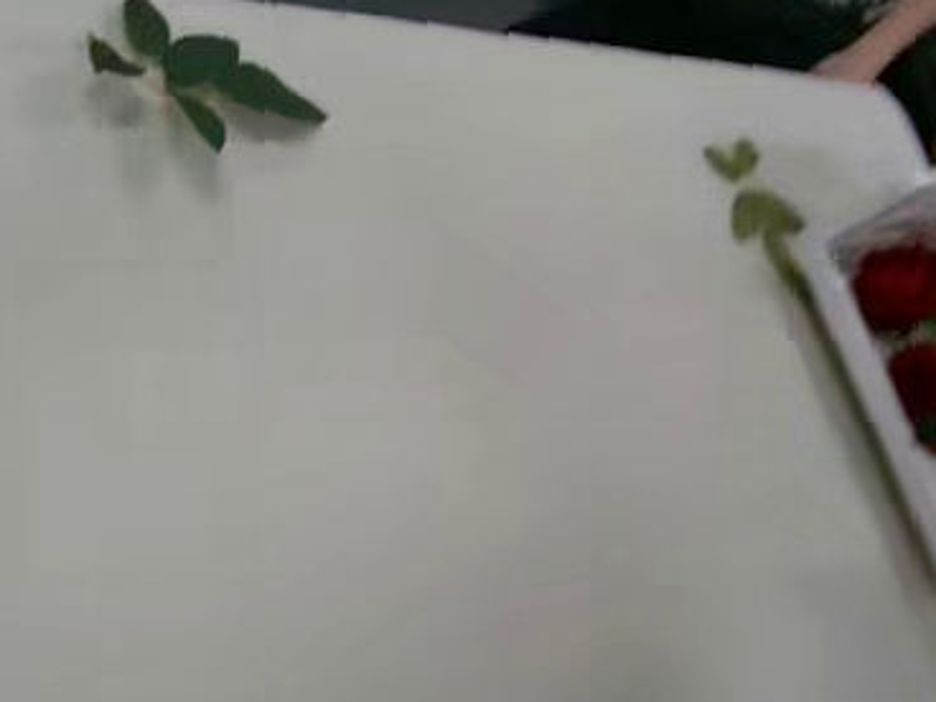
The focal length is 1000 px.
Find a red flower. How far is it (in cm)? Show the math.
Location: (888, 288)
Endpoints: (891, 247), (904, 333)
Apparent span = sqrt((904 - 891)^2 + (333 - 247)^2) = 87 px
Real span ≈ 7.6 cm
Depth = focal length * real span / apparent span = 1000 * 7.6 / 87 = 87.4 cm
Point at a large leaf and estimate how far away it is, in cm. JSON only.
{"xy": [253, 85], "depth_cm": 54.6}
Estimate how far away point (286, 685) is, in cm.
44.5
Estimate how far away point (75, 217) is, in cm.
46.2
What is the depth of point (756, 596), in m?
0.67
